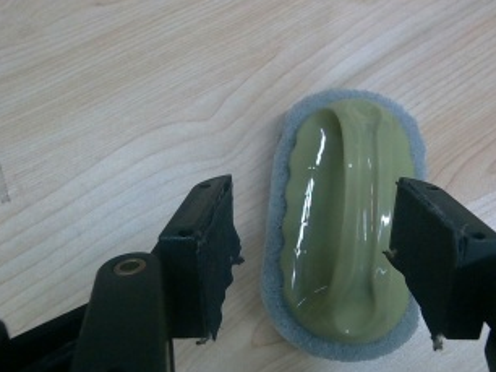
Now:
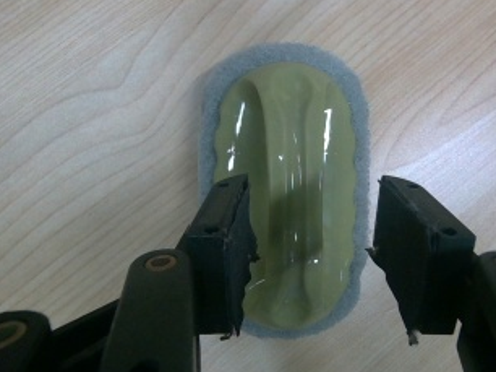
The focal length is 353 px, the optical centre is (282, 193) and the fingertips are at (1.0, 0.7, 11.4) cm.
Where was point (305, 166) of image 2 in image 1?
[377, 175]
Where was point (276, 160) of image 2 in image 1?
[348, 167]
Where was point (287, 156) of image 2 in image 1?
[360, 162]
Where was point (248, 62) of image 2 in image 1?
[323, 101]
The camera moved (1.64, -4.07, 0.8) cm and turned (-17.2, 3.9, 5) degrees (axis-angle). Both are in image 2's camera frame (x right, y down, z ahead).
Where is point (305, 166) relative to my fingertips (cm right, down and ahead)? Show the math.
In image 1: (377, 175)
Lens distortion: small
With the camera's turn undone = (377, 175) rotated by (17.2, -3.9, -5) degrees = (350, 57)
Shift in y = 57 - 166 = -109 px
Pixels from centre = 57 - 193 = -136 px
Depth = (focal length × move down - pixels from centre × move ahead) / shift = (353 × (-4.07) - (-136) × 0.8) / (-109) = (-1436.71 - (-108.8)) / (-109) = -1327.91 / (-109) = 12.2 cm
Right of the camera = (x - centre x) × depth / focal length = (305 - 282) × 12.2 / 353 = 0.8 cm
Down from the camera = (y - centre y) × depth / focal length = (166 - 193) × 12.2 / 353 = -0.9 cm
Offset = (right, down, depth) - fingertips = (0.8, -0.9, 12.2) - (1.0, 0.7, 11.4) = (-0.2, -1.6, 0.8) cm
Between the fingers? maybe
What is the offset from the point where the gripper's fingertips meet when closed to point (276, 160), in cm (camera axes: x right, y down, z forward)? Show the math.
In image 1: (348, 167)
Lens distortion: small
With the camera's turn undone = (348, 167) rotated by (17.2, -3.9, -5) degrees = (320, 50)
Shift in y = 50 - 160 = -110 px
Pixels from centre = 50 - 193 = -143 px
Depth = (focal length × move down - pixels from centre × move ahead) / shift = (353 × (-4.07) - (-143) × 0.8) / (-110) = (-1436.71 - (-114.4)) / (-110) = -1322.31 / (-110) = 12.0 cm
Right of the camera = (x - centre x) × depth / focal length = (276 - 282) × 12.0 / 353 = -0.2 cm
Down from the camera = (y - centre y) × depth / focal length = (160 - 193) × 12.0 / 353 = -1.1 cm
Offset = (right, down, depth) - fingertips = (-0.2, -1.1, 12.0) - (1.0, 0.7, 11.4) = (-1.2, -1.8, 0.6) cm
Between the fingers? maybe
